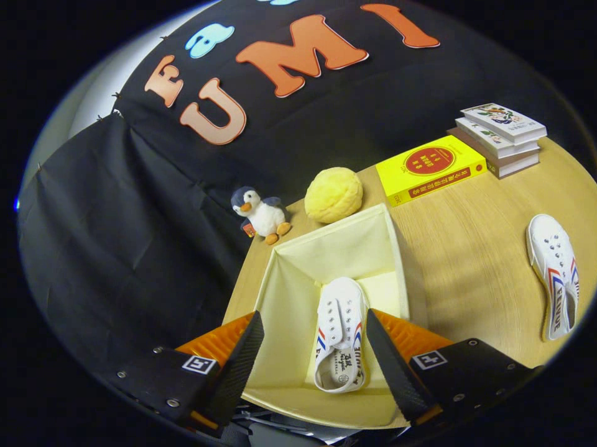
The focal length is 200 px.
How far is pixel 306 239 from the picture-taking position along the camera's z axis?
0.301 metres

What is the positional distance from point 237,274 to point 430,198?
0.985m

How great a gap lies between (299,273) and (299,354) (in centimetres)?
17.0

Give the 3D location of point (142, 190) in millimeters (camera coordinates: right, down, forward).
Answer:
(-755, -191, 759)

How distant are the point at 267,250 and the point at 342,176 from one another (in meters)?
0.370

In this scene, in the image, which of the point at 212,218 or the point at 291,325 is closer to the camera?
the point at 291,325

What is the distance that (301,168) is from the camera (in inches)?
31.28

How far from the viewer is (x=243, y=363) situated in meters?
0.086

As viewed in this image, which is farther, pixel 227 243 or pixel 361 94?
pixel 227 243

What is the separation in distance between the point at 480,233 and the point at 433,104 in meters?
0.524

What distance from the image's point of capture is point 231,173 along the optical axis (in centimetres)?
88.2

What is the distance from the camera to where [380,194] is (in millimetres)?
507

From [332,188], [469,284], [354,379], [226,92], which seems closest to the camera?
[354,379]

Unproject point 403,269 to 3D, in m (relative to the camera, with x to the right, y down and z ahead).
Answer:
(0.095, 0.048, 0.164)

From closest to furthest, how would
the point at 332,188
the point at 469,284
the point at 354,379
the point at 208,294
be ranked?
the point at 354,379, the point at 469,284, the point at 332,188, the point at 208,294

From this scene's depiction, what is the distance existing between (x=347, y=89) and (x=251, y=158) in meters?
0.490

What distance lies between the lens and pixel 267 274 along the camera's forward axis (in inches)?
11.84

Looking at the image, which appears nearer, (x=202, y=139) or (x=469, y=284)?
(x=469, y=284)

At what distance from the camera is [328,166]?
76.0 centimetres

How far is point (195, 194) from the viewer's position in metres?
0.942

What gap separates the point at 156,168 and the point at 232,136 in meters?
0.466

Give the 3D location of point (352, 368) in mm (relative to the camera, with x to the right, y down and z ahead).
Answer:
(70, 231, 207)

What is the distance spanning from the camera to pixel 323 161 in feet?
2.450
